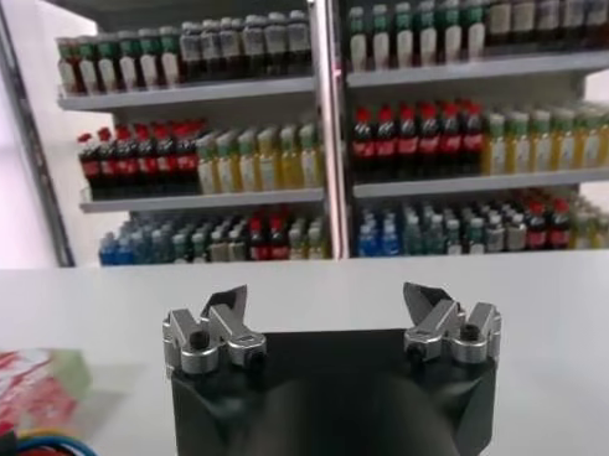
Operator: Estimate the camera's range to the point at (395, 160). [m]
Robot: ~1.369 m
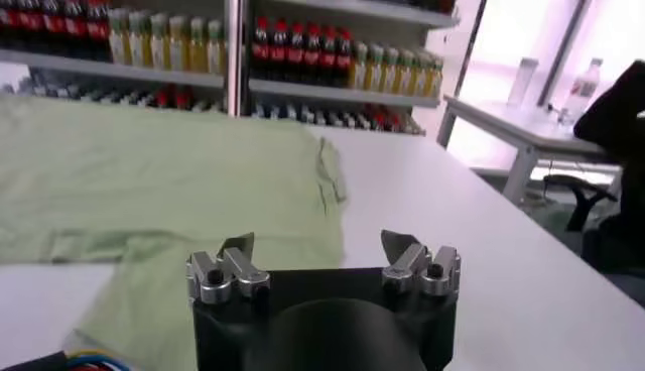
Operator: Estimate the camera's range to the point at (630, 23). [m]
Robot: ~2.161 m
